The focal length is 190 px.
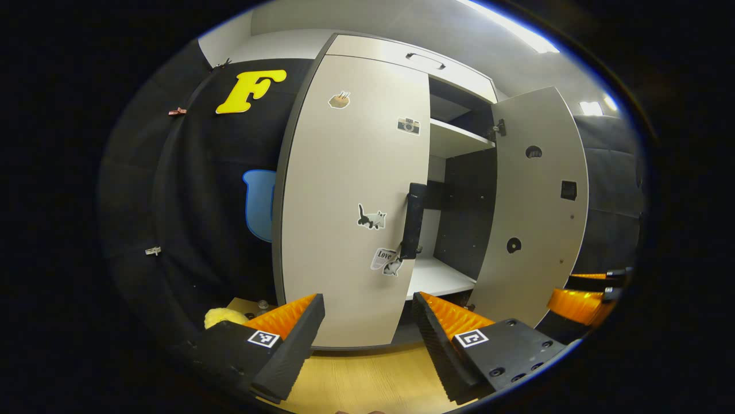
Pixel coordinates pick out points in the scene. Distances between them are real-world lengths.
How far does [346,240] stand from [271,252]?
0.513 meters

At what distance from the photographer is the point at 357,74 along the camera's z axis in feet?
0.943

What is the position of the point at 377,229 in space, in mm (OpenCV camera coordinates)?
(22, 41, 330)

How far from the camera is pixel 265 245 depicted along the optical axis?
65.8 cm

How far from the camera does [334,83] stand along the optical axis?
11.07 inches

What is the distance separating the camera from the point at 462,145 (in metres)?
0.476

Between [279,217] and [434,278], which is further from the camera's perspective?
[434,278]

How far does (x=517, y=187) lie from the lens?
32.5 cm

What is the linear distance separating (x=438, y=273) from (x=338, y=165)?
48.6cm

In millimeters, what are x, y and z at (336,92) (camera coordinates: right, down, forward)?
(-56, -256, 285)

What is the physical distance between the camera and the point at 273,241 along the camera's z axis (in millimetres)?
293

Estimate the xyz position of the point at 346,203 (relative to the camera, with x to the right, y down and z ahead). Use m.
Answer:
(-0.033, -0.013, 0.314)

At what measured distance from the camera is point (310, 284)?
1.051ft

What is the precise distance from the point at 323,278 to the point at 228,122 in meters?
0.808

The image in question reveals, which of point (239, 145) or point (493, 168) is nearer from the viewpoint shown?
point (493, 168)

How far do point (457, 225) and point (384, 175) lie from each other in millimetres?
413

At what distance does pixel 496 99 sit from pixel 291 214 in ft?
2.192

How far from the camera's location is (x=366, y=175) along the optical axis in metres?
0.315

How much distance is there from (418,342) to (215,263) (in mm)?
901

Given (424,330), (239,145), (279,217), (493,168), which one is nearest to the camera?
(424,330)

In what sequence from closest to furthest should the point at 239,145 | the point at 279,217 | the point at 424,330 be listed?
the point at 424,330, the point at 279,217, the point at 239,145

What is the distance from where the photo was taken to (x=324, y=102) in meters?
0.282
